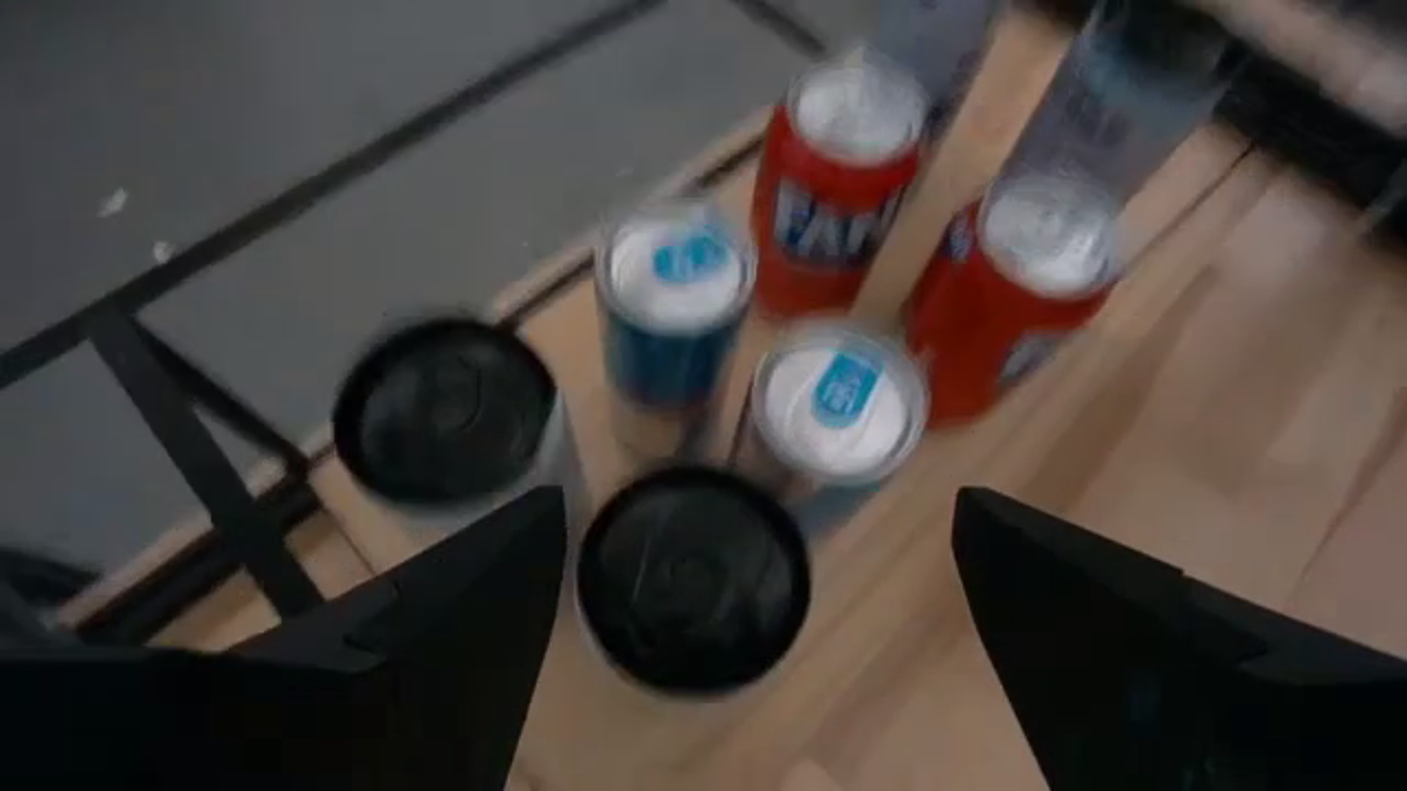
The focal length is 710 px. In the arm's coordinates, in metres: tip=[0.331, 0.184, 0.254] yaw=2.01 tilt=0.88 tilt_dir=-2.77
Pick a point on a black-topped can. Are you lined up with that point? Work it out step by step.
Black-topped can: at (687, 576)
Going straight down, the gripper lands at: (735, 615)
Offset right in the image ≈ -0.010 m
Offset up in the image ≈ 0.008 m
Image right, in the arm's axes = (cos(yaw), sin(yaw)) = (cos(2.01), sin(2.01)) = (-0.425, 0.905)
Image up, in the arm's axes = (-sin(yaw), cos(yaw)) = (-0.905, -0.425)
Move = offset right × image right + offset up × image up = -0.010 × (-0.425, 0.905) + 0.008 × (-0.905, -0.425) = (-0.003, -0.012) m
Goal = tip + move = (0.331, 0.184) + (-0.003, -0.012) = (0.328, 0.172) m
Distance to move = √((-0.003)² + (-0.012)²) = 0.012 m
Lined up (within 0.02 m)? 0.012 < 0.02, so yes
